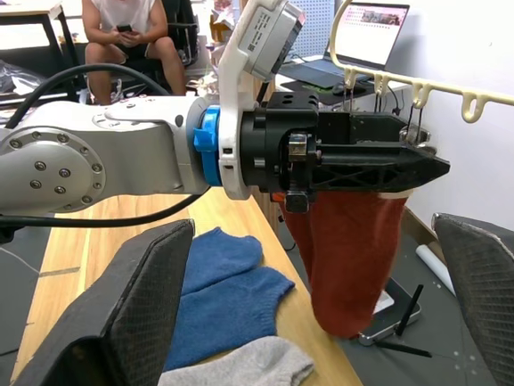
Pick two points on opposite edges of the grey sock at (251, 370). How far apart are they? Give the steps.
True size ≈ 12.7 cm
Edges: (173, 370), (312, 370)
Size in the image = 312 − 173 = 139 px
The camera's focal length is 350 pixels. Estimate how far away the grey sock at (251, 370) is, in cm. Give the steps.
Depth = focal length × true size ÷ size in the image = 350 × 12.7 ÷ 139 = 32.0 cm
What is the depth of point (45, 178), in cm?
19.5
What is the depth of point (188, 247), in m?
0.10
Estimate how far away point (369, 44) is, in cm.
123.9
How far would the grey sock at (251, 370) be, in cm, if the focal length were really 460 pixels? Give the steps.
Depth = focal length × true size ÷ size in the image = 460 × 12.7 ÷ 139 = 42.0 cm
